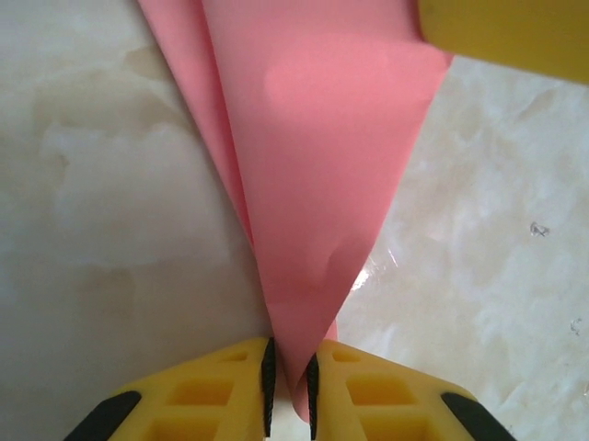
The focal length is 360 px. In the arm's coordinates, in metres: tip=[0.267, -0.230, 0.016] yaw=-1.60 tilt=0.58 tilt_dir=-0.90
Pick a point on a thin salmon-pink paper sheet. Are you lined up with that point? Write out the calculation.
Thin salmon-pink paper sheet: pixel (307, 94)
Where the gripper would land: (291, 355)
Offset right in the picture ≈ -0.005 m, after correcting for the viewing angle (in raw pixels, the point is right of the landing spot)
Offset up in the picture ≈ 0.062 m
Picture right, in the arm's axes = (cos(yaw), sin(yaw)) = (cos(-1.60), sin(-1.60)) = (-0.029, -1.000)
Picture up, in the arm's axes = (-sin(yaw), cos(yaw)) = (1.000, -0.029)
Move = offset right × picture right + offset up × picture up = -0.005 × (-0.029, -1.000) + 0.062 × (1.000, -0.029) = (0.062, 0.003) m
Goal = tip + move = (0.267, -0.230) + (0.062, 0.003) = (0.329, -0.227) m
Length of the move = √(0.062² + 0.003²) = 0.062 m
Lined up (within 0.02 m)? 0.062 ≥ 0.02, so no
